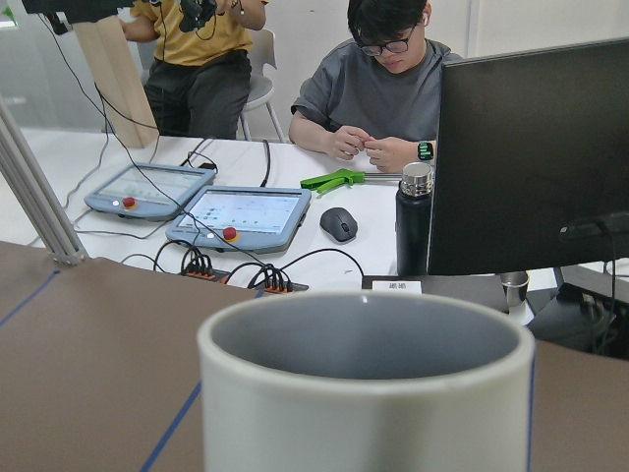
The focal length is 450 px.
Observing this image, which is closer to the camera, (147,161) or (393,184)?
(393,184)

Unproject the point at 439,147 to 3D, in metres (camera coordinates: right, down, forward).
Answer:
(0.146, -0.102, 0.535)

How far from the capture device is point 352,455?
86 mm

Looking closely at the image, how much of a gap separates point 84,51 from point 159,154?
36.3 centimetres

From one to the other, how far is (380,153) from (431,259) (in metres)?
0.536

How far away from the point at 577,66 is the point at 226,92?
1403 mm

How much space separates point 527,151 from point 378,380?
0.475 m

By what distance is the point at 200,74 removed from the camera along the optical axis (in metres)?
1.701

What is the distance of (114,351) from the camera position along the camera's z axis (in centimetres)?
67.3

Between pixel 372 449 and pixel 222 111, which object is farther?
pixel 222 111

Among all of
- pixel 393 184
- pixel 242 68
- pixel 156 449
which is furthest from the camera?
pixel 242 68

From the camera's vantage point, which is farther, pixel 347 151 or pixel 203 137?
pixel 203 137

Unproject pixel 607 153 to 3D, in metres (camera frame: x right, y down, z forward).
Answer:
(0.352, -0.097, 0.546)

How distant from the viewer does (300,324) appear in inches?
5.84

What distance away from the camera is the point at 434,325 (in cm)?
14.0

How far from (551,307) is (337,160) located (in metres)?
0.703

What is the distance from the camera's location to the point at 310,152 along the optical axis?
1322mm

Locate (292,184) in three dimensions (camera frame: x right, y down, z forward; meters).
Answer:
(-0.061, -0.131, 1.190)

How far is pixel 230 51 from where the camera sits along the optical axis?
176.9cm

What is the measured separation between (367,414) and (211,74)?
177.5 cm

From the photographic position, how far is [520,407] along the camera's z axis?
10.2cm

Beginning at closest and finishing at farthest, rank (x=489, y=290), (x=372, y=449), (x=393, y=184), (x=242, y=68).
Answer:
(x=372, y=449) → (x=489, y=290) → (x=393, y=184) → (x=242, y=68)

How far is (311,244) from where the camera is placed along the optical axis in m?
0.986
